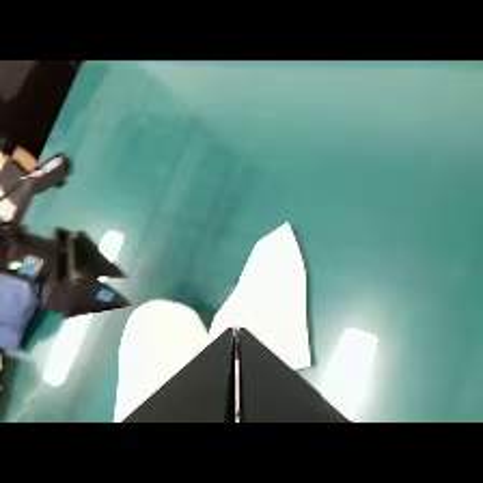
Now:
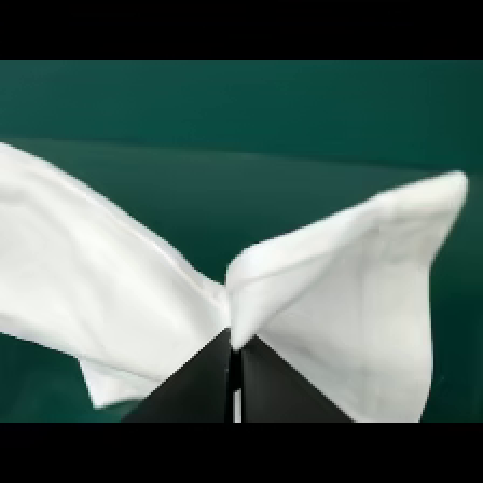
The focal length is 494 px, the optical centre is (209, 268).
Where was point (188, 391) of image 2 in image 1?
on the gripper
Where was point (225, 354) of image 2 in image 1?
on the gripper
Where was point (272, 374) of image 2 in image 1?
on the gripper
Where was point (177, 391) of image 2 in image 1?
on the gripper
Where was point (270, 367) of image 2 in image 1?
on the gripper
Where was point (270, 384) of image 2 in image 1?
on the gripper
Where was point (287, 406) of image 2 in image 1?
on the gripper
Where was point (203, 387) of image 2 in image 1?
on the gripper
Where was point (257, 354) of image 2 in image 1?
on the gripper
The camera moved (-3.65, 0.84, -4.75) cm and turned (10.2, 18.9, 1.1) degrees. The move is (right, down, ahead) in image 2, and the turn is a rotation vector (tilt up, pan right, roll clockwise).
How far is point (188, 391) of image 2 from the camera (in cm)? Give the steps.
Match in image 1: it moves with the camera, so can't triangulate
Estimated depth ≈ 11.7 cm
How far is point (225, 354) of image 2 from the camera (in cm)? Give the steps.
Match in image 1: it moves with the camera, so can't triangulate
Estimated depth ≈ 14.2 cm
